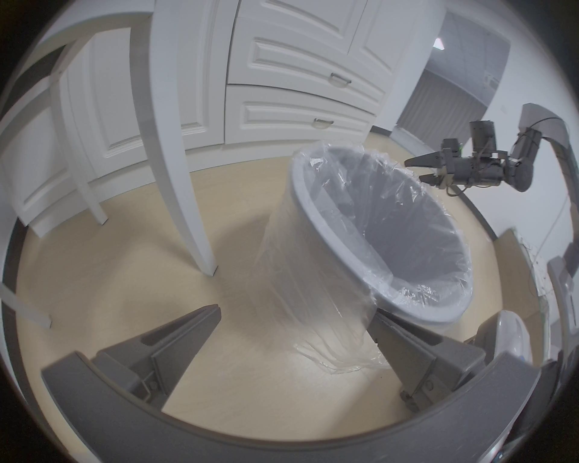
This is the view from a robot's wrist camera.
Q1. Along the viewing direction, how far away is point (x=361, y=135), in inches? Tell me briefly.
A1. 30 inches.

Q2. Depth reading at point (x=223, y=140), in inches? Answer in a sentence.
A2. Its depth is about 17 inches.

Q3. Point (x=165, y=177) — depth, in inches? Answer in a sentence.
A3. It's 4 inches away.

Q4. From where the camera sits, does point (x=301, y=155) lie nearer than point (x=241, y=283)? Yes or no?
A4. Yes.

